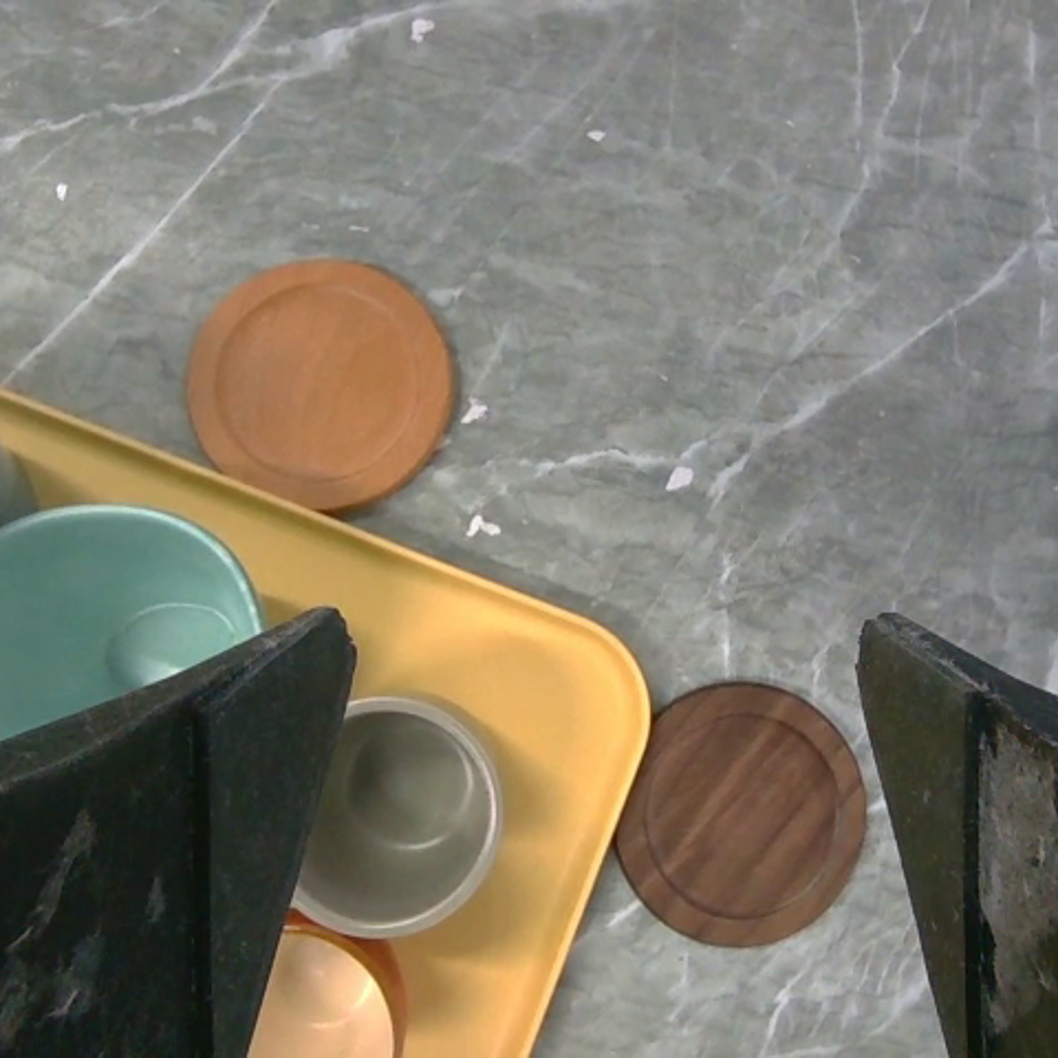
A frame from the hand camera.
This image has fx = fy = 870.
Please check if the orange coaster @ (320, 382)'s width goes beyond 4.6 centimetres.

yes

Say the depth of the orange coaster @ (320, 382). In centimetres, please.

30.1 centimetres

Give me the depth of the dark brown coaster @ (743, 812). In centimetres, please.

30.3 centimetres

